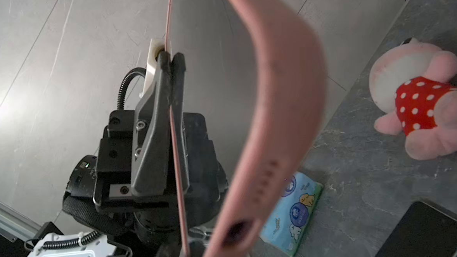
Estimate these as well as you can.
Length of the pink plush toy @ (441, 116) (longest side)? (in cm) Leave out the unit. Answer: 15.8
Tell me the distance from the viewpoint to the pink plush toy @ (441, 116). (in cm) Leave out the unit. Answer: 30.1
